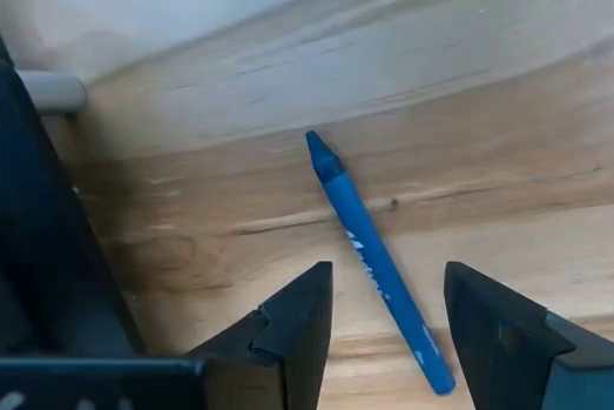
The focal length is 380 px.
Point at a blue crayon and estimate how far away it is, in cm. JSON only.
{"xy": [376, 259], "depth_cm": 11.1}
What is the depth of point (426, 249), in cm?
11.2
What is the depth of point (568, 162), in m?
0.095
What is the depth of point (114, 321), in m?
0.115
